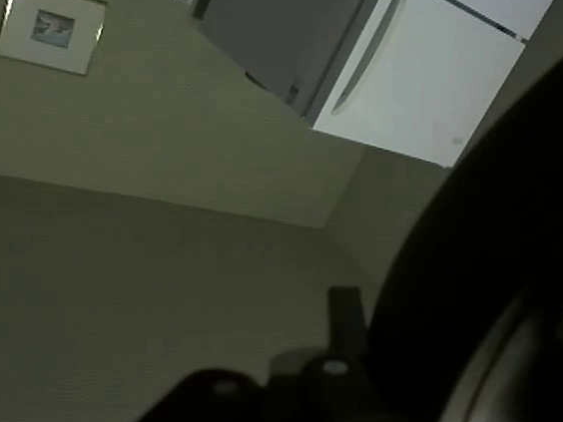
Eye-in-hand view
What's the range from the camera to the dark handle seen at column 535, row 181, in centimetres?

11.9

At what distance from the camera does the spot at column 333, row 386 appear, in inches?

4.7

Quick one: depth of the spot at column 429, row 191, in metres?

2.975

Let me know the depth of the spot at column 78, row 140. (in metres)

2.578

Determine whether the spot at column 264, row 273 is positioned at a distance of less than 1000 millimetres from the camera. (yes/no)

no

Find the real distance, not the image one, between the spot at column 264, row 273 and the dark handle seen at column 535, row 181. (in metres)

2.642

